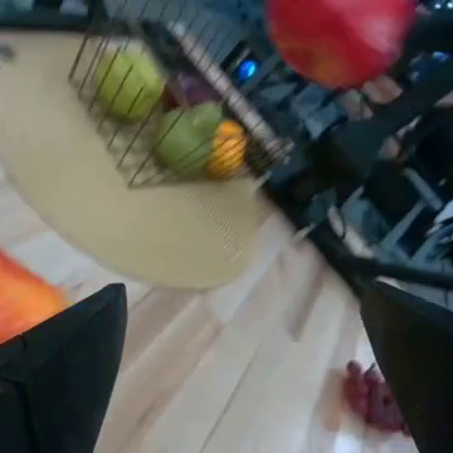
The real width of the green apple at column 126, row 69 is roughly 8 cm.
